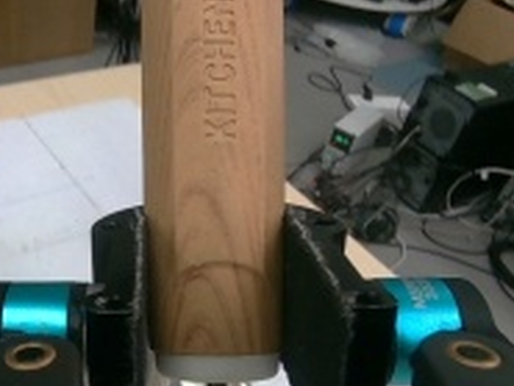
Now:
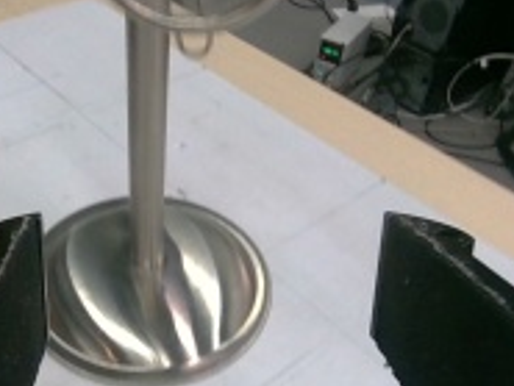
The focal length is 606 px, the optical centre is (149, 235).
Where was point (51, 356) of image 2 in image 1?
out of view
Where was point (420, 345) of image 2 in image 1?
on the gripper
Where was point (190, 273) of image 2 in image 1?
out of view
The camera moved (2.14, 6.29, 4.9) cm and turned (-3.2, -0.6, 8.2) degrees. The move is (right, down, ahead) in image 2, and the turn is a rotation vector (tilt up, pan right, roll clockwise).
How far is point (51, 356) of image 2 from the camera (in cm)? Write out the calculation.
Same point in image 1: out of view, so can't triangulate
Estimated depth ≈ 32.5 cm
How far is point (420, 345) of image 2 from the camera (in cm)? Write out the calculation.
Same point in image 1: it moves with the camera, so can't triangulate
Estimated depth ≈ 9.0 cm
